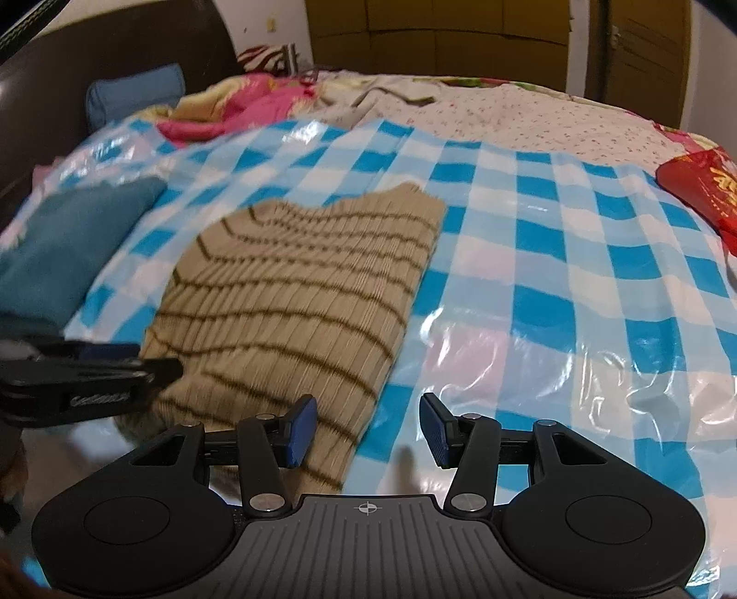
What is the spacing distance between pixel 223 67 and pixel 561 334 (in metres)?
1.550

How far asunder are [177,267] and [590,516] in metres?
0.293

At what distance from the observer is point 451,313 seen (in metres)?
0.255

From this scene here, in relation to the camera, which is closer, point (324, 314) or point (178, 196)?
point (324, 314)

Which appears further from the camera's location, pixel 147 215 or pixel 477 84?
pixel 477 84

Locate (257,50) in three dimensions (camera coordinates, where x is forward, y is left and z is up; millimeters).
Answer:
(1217, 546, 1292)

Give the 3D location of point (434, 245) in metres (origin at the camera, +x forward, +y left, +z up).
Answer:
(0.285, -0.053, 0.063)

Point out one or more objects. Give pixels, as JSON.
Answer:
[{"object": "red bag", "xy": [705, 189]}]

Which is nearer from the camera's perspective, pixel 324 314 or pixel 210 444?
pixel 210 444

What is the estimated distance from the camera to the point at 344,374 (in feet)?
0.593

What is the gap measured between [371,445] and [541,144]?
2.006 ft

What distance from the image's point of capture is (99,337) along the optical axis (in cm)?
26.6

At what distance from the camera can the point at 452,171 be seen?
1.376ft

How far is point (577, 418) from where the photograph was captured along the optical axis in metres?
0.197

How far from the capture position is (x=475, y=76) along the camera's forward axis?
169.0cm

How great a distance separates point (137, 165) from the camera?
0.556 metres

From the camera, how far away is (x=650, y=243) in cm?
28.8

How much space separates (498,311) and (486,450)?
194mm
